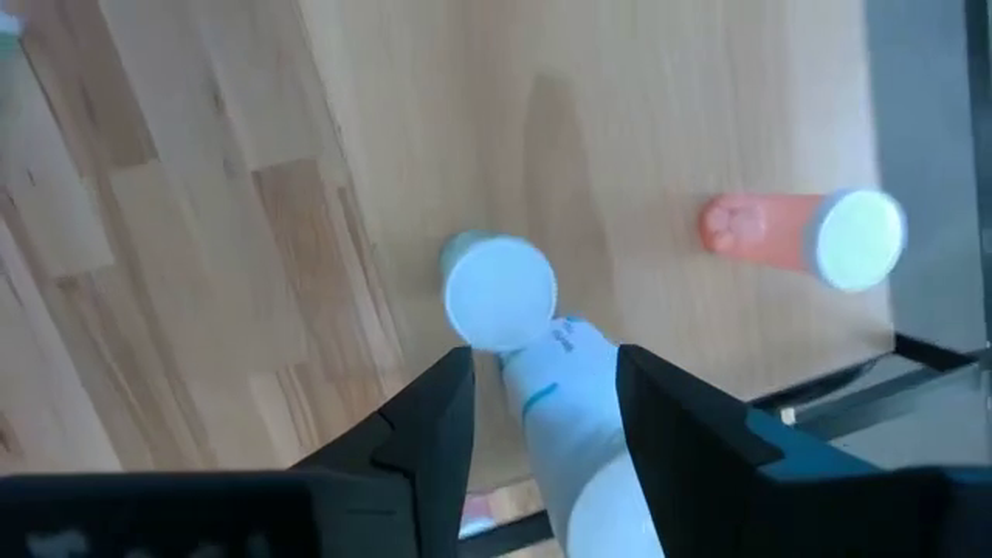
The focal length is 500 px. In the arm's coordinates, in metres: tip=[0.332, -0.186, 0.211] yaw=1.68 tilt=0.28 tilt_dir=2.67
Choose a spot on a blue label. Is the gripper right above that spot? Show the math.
Blue label: at (561, 416)
Going straight down, the gripper lands at: (544, 353)
Error right in the picture ~ 0.004 m
Error up in the picture ~ -0.015 m
Picture right, in the arm's axes = (cos(yaw), sin(yaw)) = (cos(1.68), sin(1.68)) = (-0.109, 0.994)
Picture up, in the arm's axes = (-sin(yaw), cos(yaw)) = (-0.994, -0.109)
Move = error right * picture right + error up * picture up = 0.004 * (-0.109, 0.994) + (-0.015) * (-0.994, -0.109) = (0.014, 0.006) m
Target = tip + move = (0.332, -0.186) + (0.014, 0.006) = (0.346, -0.180) m
Distance to move = sqrt(0.014**2 + 0.006**2) = 0.015 m
Lined up (within 0.02 m)? 0.015 < 0.02, so yes
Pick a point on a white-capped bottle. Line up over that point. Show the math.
White-capped bottle: at (499, 289)
Going straight down, the gripper lands at: (544, 353)
Error right in the picture ~ -0.010 m
Error up in the picture ~ 0.016 m
Picture right, in the arm's axes = (cos(yaw), sin(yaw)) = (cos(1.68), sin(1.68)) = (-0.109, 0.994)
Picture up, in the arm's axes = (-sin(yaw), cos(yaw)) = (-0.994, -0.109)
Move = error right * picture right + error up * picture up = -0.010 * (-0.109, 0.994) + 0.016 * (-0.994, -0.109) = (-0.015, -0.012) m
Target = tip + move = (0.332, -0.186) + (-0.015, -0.012) = (0.317, -0.198) m
Distance to move = sqrt((-0.015)**2 + (-0.012)**2) = 0.019 m
Already lined up (within 0.02 m)? 0.019 < 0.02, so yes
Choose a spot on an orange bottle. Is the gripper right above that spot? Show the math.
Orange bottle: at (799, 237)
Going straight down, the gripper lands at: (544, 353)
Error right in the picture ~ 0.075 m
Error up in the picture ~ 0.027 m
Picture right, in the arm's axes = (cos(yaw), sin(yaw)) = (cos(1.68), sin(1.68)) = (-0.109, 0.994)
Picture up, in the arm's axes = (-sin(yaw), cos(yaw)) = (-0.994, -0.109)
Move = error right * picture right + error up * picture up = 0.075 * (-0.109, 0.994) + 0.027 * (-0.994, -0.109) = (-0.035, 0.072) m
Target = tip + move = (0.332, -0.186) + (-0.035, 0.072) = (0.297, -0.114) m
Distance to move = sqrt((-0.035)**2 + 0.072**2) = 0.080 m
Lined up (within 0.02 m)? 0.080 >= 0.02, so no
